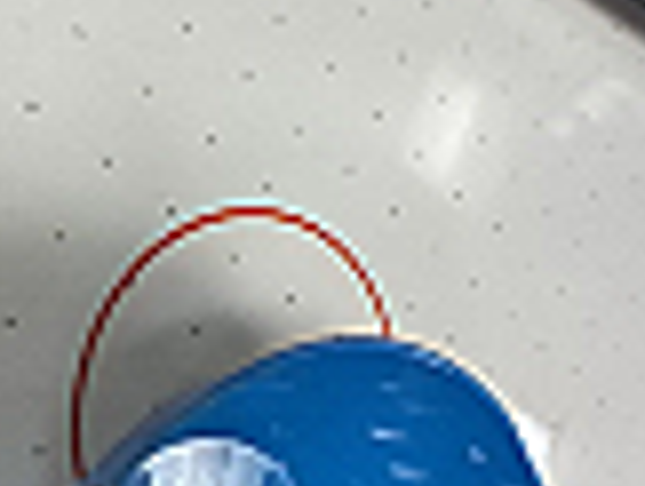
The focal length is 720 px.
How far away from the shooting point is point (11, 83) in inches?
6.87

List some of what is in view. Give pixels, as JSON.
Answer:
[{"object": "red ring", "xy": [226, 322]}]

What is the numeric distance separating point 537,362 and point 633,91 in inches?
5.52

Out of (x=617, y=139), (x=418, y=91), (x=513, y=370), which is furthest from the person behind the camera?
(x=617, y=139)

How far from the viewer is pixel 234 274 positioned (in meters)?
0.22

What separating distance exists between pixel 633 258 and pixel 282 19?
22.3 centimetres

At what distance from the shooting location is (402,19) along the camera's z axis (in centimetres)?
26.6

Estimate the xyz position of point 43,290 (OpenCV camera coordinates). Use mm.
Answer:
(-72, 13, 180)

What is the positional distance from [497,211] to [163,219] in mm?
151

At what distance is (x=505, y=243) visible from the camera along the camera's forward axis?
1.003ft

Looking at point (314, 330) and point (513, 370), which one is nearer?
point (314, 330)

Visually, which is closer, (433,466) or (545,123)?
(433,466)

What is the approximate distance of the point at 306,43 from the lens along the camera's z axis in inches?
9.36

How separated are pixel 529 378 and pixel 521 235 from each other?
0.06m

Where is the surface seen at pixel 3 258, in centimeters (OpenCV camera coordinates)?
(-8.0, 0.4, 17.3)

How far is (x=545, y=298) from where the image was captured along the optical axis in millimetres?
324

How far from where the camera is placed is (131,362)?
19.6 centimetres

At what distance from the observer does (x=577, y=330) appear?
1.123 ft
